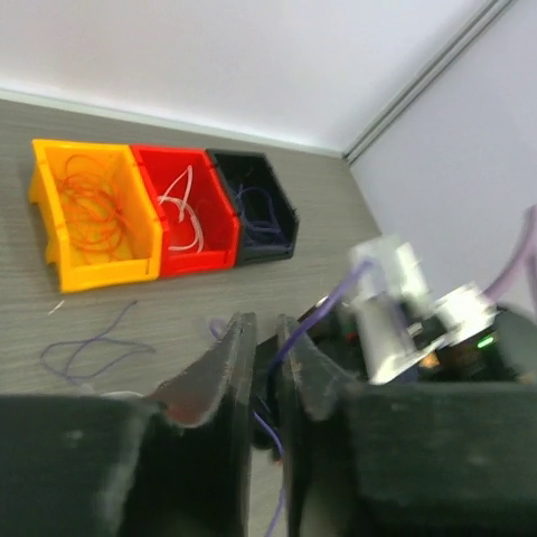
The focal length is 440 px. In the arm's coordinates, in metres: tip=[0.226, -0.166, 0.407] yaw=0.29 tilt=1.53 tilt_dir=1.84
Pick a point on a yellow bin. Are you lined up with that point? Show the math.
Yellow bin: pixel (135, 260)
Where the gripper would land, going straight down: (55, 503)
Offset right in the image ≈ 0.011 m
Offset up in the image ≈ 0.266 m
Image right, in the arm's axes = (cos(yaw), sin(yaw)) = (cos(0.29), sin(0.29)) = (0.958, 0.286)
Image up, in the arm's axes = (-sin(yaw), cos(yaw)) = (-0.286, 0.958)
Move = offset right × image right + offset up × image up = 0.011 × (0.958, 0.286) + 0.266 × (-0.286, 0.958) = (-0.066, 0.258) m
Goal = tip + move = (0.226, -0.166) + (-0.066, 0.258) = (0.160, 0.092) m
Length of the move = √((-0.066)² + 0.258²) = 0.266 m
Lined up (within 0.02 m)? 0.266 ≥ 0.02, so no
